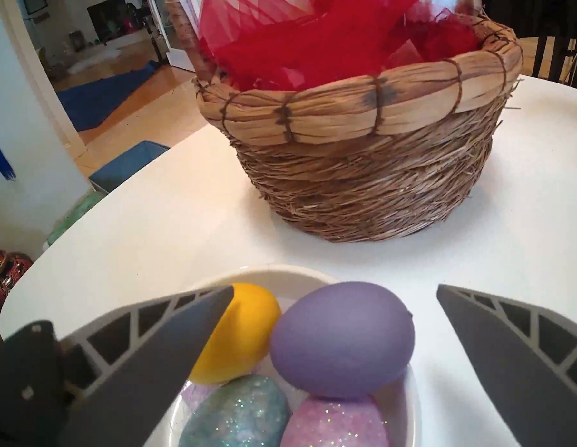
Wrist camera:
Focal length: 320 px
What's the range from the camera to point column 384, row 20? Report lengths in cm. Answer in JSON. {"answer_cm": 18.0}
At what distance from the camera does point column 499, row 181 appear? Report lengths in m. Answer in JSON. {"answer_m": 0.245}
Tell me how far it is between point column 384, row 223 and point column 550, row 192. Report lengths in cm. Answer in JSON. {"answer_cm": 15.8}
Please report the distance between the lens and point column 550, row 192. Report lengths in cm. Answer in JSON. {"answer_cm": 22.4}
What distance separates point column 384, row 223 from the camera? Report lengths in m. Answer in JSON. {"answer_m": 0.209}
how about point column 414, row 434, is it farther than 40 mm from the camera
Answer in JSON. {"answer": true}
